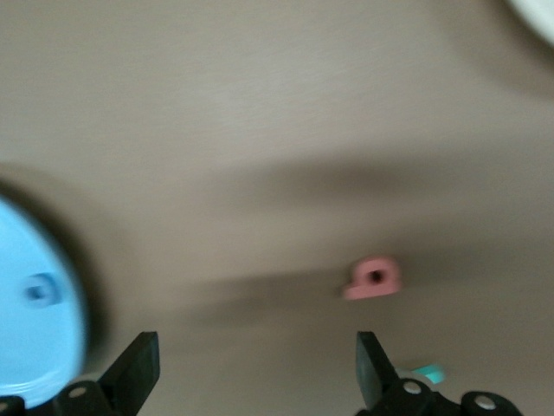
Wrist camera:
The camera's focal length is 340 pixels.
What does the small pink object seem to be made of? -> Probably plastic
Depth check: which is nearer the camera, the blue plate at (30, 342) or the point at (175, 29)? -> The point at (175, 29)
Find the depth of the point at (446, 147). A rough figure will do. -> 20 cm
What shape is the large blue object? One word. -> Round
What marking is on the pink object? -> It has a dark round hole in it.
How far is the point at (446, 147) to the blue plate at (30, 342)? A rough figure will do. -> 32 cm
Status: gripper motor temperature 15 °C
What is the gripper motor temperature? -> The gripper motor temperature is 15 °C.
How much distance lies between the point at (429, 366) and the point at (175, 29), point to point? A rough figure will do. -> 27 cm
